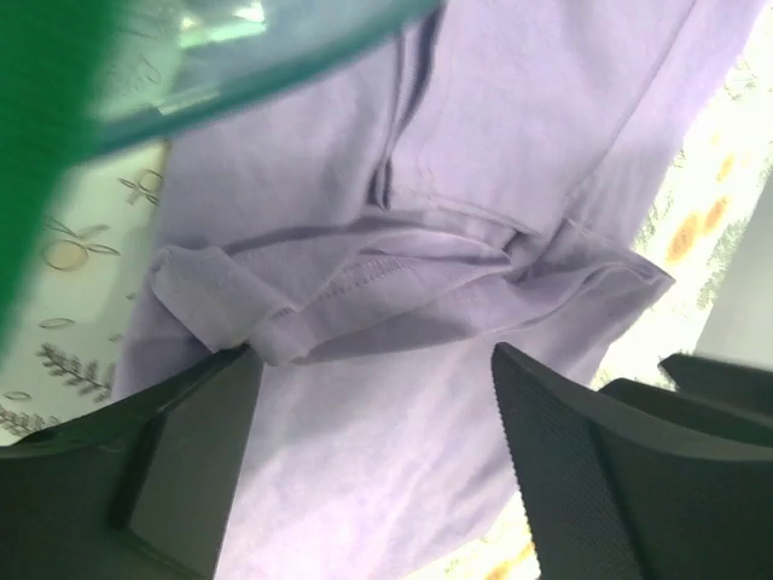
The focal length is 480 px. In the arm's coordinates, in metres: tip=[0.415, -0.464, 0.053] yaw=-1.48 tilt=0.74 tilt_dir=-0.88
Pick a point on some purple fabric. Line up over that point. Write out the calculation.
Purple fabric: pixel (412, 212)
Going straight down, the gripper lands at: (353, 336)
Error right in the image ~ 0.030 m
Error up in the image ~ 0.035 m
Image right, in the arm's axes = (cos(yaw), sin(yaw)) = (cos(-1.48), sin(-1.48)) = (0.091, -0.996)
Image up, in the arm's axes = (-sin(yaw), cos(yaw)) = (0.996, 0.091)
Move = error right * image right + error up * image up = 0.030 * (0.091, -0.996) + 0.035 * (0.996, 0.091) = (0.038, -0.027) m
Target = tip + move = (0.415, -0.464) + (0.038, -0.027) = (0.453, -0.491) m
Distance to move = sqrt(0.038**2 + (-0.027)**2) = 0.047 m
Lined up before moving (within 0.02 m)? 0.047 >= 0.02, so no
